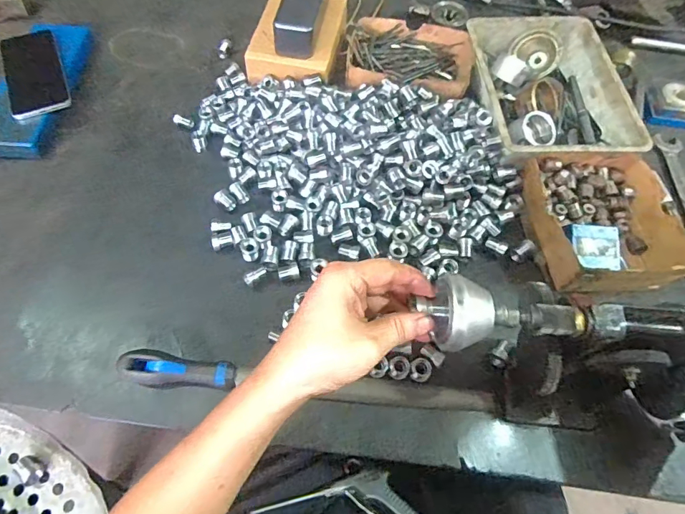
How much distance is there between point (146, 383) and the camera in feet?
1.390

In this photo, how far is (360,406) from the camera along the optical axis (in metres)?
0.442

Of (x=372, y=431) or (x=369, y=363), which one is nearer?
(x=369, y=363)

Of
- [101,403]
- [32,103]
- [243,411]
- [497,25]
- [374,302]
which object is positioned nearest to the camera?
[243,411]

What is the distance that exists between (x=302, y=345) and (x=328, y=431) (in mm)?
184

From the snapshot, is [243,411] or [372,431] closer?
[243,411]

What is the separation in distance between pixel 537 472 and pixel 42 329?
51.6 cm

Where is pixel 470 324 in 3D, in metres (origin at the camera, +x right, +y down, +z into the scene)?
(0.082, 0.043, 0.301)

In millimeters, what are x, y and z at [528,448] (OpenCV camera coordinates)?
(172, 178, 446)

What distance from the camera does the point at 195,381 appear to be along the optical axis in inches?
16.73

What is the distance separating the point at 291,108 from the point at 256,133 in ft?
0.189

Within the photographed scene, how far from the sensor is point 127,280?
0.476m

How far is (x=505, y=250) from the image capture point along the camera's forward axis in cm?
53.0

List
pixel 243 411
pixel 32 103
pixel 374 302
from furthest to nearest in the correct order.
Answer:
pixel 32 103 > pixel 374 302 > pixel 243 411

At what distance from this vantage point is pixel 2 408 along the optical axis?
16.89 inches

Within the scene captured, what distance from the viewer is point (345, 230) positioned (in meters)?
0.514

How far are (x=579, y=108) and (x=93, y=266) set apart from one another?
2.165ft

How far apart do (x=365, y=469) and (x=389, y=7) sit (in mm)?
749

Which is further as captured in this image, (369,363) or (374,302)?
(374,302)

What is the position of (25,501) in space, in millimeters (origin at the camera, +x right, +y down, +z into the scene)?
(-316, 242, 424)

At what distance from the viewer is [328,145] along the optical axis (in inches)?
21.25

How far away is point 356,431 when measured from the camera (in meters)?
0.434

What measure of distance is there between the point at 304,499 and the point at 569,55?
27.74 inches
